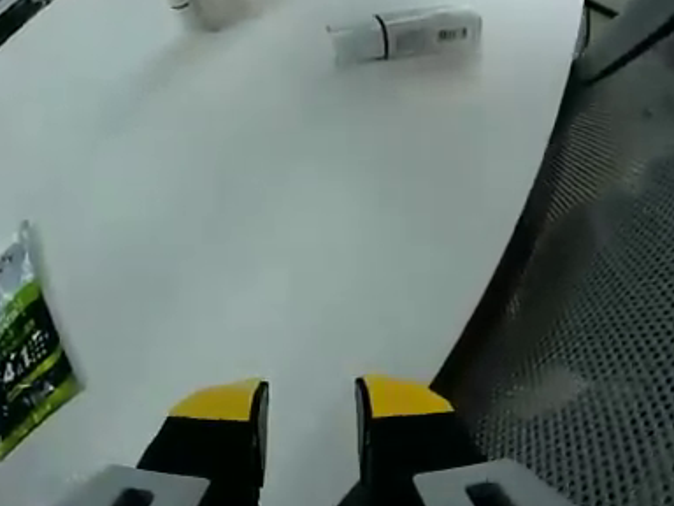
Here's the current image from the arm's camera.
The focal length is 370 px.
Can you tell me which is farther away, the tabletop @ (255, 208) or the spot at pixel (279, 90)?
Answer: spot at pixel (279, 90)
depth of the green leaflet @ (9, 338)
In inches, please. Round it.
Answer: 7
For this image, determine the depth of the white bottle @ (406, 36). In inches, please. Round it.
Answer: 9
Distance of the spot at pixel (150, 129) from the lens? In inches, please. Round it.
Answer: 10
